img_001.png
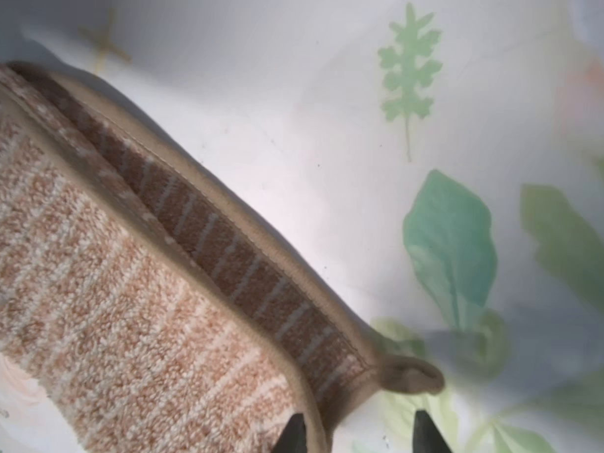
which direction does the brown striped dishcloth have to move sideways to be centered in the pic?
Right.
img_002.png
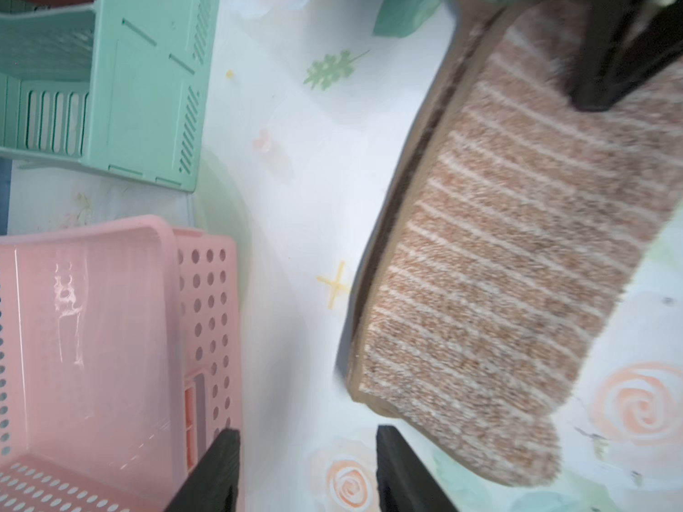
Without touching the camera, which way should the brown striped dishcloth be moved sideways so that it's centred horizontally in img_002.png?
Left.
